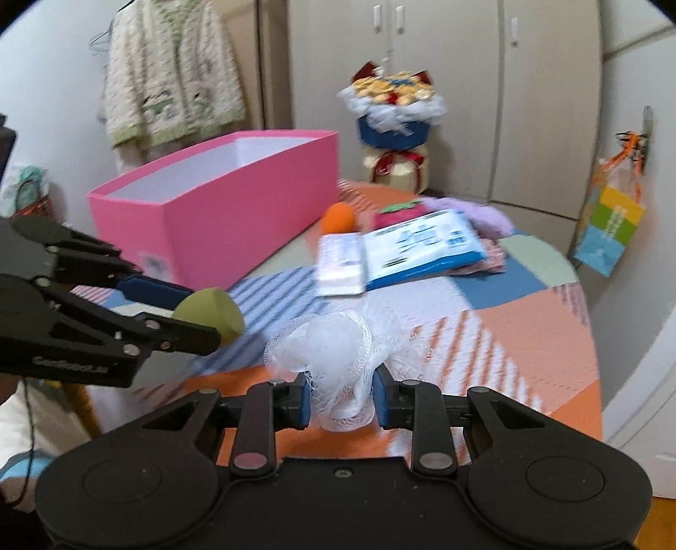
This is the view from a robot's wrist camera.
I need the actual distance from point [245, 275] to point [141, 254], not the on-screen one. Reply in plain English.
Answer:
As the crow flies, point [245, 275] to point [141, 254] is 110 millimetres.
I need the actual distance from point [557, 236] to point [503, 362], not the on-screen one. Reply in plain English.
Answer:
As the crow flies, point [557, 236] to point [503, 362] is 969 millimetres.
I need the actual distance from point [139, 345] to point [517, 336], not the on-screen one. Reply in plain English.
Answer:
As the crow flies, point [139, 345] to point [517, 336] is 269 millimetres.
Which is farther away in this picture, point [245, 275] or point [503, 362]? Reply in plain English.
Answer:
Of the two, point [245, 275] and point [503, 362], the farther is point [245, 275].
